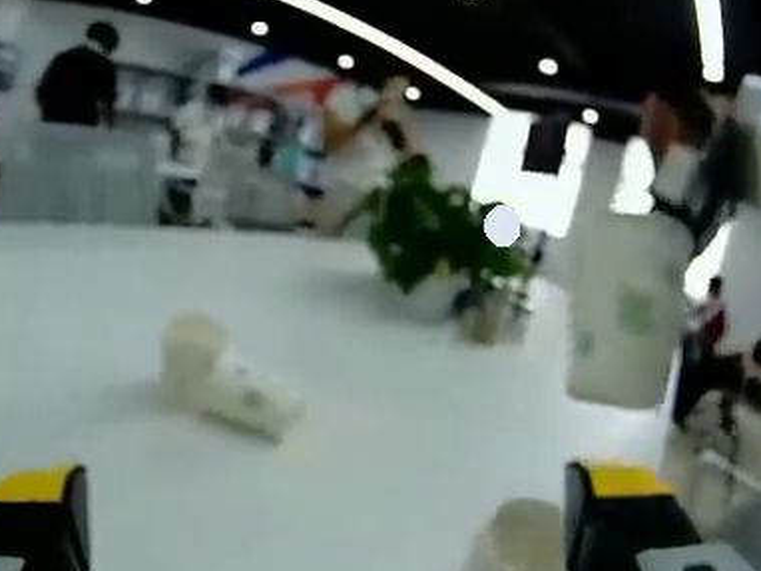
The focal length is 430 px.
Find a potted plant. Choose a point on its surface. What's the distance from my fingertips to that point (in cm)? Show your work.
Where the fingertips would meet: at (310, 452), depth ≈ 12.4 cm
Potted plant: at (435, 251), depth ≈ 78.3 cm
Ahead = object depth - fingertip depth = 78.3 - 12.4 = 65.9 cm
Right of the fingertips ≈ 22.3 cm
Down from the fingertips ≈ -12.0 cm
Distance = √(ahead² + right² + down²) = √(65.9² + 22.3² + (-12.0)²) = 70.6 cm
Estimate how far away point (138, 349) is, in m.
0.490
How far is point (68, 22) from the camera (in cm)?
344.5
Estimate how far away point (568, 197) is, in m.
4.675
